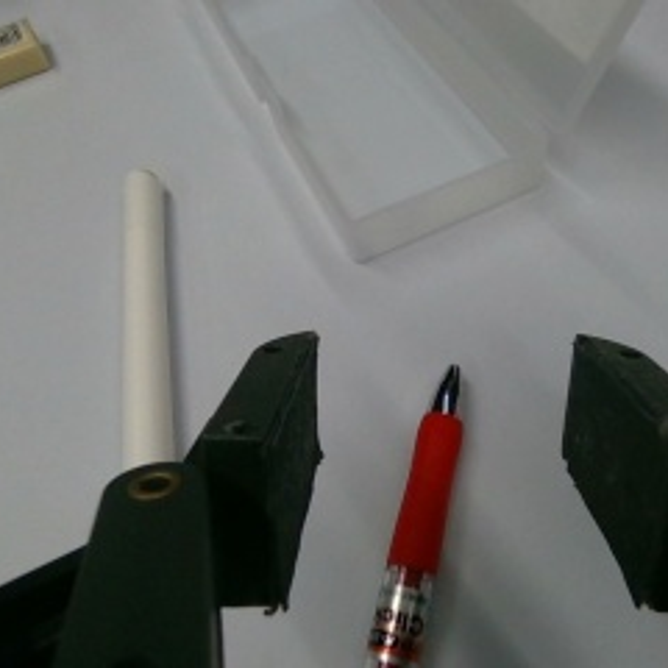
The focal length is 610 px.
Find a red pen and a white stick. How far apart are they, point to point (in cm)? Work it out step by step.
Red pen: pixel (416, 552), depth ≈ 13.8 cm
White stick: pixel (148, 432), depth ≈ 16.1 cm
Gap in the image plane ≈ 7.4 cm
Depth gap = 16.1 − 13.8 = 2.3 cm
Total distance = √(gap in the image plane² + depth gap²) = √(7.4² + 2.3²) = 7.7 cm
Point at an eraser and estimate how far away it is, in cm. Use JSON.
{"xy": [1, 57], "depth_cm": 25.2}
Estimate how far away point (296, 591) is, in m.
0.14
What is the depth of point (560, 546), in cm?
14.4
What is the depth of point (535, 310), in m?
0.18
